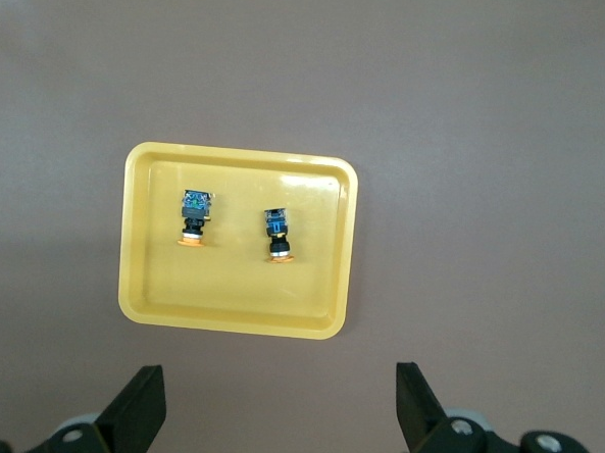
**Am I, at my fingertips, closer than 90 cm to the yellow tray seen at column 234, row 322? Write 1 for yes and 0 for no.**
1

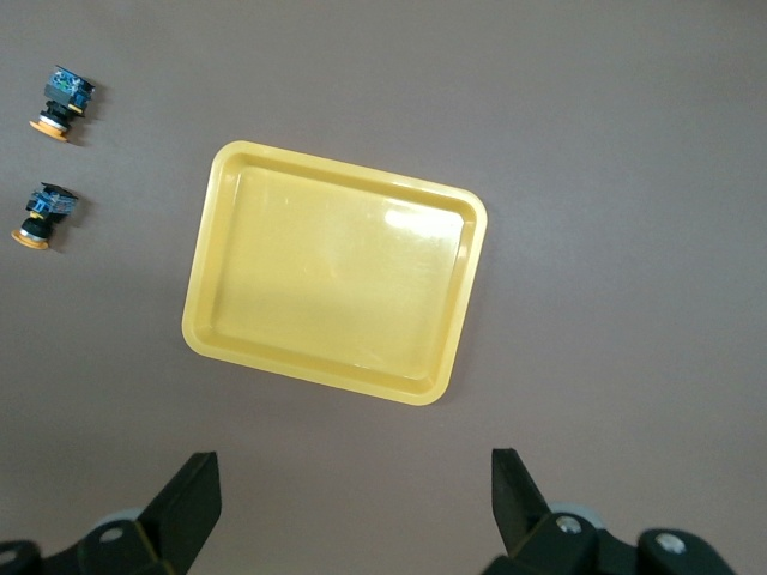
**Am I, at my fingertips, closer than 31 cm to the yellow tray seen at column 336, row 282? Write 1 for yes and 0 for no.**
0

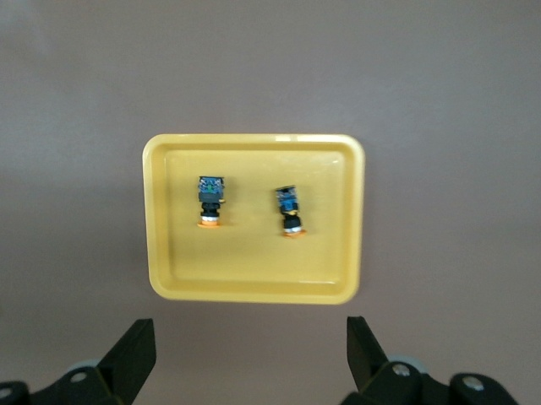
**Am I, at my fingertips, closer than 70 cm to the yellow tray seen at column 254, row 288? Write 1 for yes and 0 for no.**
1

